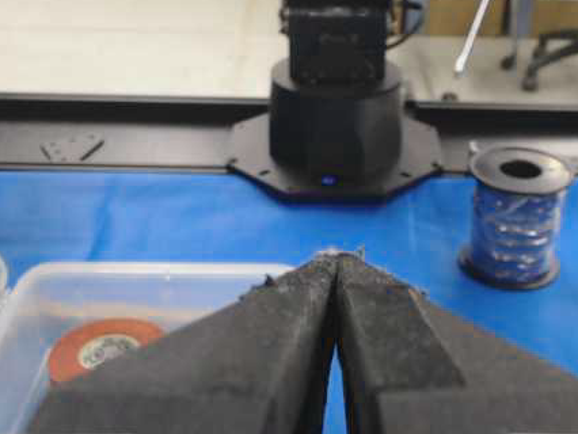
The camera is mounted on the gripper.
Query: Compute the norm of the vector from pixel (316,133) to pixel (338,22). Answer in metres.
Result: About 0.091m.
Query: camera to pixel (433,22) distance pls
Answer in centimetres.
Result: About 317.5cm.
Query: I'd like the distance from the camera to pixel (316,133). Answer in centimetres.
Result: About 70.0cm.
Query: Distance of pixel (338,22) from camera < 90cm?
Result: Yes.
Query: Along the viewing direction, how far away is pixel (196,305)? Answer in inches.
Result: About 20.2in.
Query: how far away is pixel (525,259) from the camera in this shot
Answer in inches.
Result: About 23.1in.
